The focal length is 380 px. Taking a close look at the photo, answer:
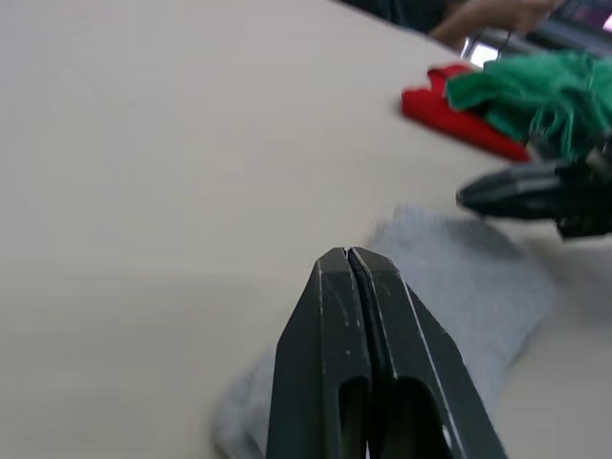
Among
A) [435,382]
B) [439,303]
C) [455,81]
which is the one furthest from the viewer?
[455,81]

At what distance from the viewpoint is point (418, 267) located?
180 millimetres

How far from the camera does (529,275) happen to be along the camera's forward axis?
212mm

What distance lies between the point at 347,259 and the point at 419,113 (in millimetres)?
322

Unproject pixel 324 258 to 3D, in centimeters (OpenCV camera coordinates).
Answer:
(0.4, 0.7, 8.4)

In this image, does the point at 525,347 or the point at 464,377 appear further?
the point at 525,347

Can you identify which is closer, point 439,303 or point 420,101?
point 439,303

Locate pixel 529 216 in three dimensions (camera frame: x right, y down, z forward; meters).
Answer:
(0.123, -0.006, 0.206)

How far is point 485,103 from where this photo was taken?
13.47 inches

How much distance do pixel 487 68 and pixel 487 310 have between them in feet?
0.809

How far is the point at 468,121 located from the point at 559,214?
18.2 centimetres

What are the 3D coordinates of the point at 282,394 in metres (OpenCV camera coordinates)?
(-0.004, 0.027, 0.060)

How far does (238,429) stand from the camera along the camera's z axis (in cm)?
10.8

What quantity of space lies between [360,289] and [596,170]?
0.638 ft

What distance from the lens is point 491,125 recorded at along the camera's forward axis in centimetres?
35.5

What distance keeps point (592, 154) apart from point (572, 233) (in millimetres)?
46

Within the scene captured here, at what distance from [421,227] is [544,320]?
0.081 metres

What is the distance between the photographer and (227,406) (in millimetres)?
113

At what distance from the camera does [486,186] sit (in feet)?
0.680

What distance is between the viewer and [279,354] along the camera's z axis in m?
0.068

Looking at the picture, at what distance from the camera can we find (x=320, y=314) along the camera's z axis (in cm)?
6.6

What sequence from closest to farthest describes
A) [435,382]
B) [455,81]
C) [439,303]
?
[435,382] → [439,303] → [455,81]

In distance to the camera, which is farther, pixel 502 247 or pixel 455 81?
pixel 455 81
